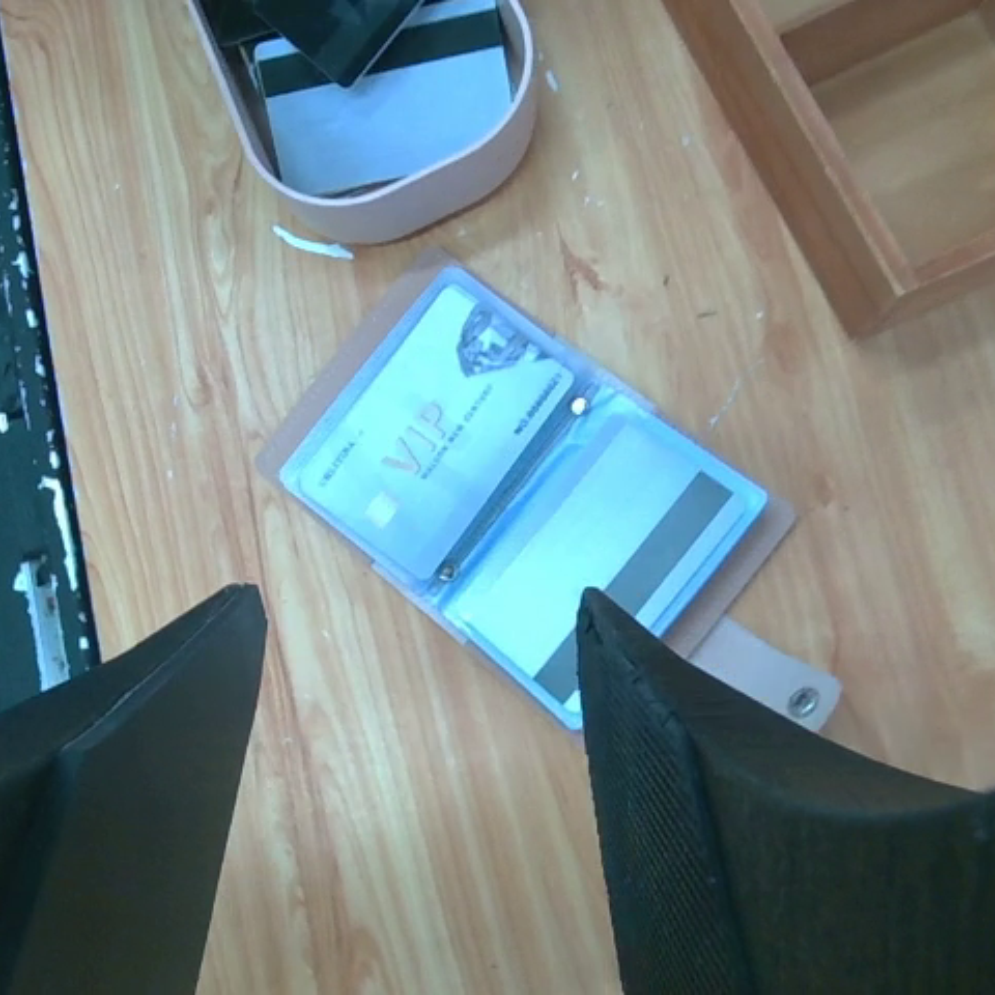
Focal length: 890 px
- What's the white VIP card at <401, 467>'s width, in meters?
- 0.060 m wide.
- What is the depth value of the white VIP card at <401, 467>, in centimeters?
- Its depth is about 30.0 cm.
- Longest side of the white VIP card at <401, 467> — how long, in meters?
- Maybe 0.090 m.
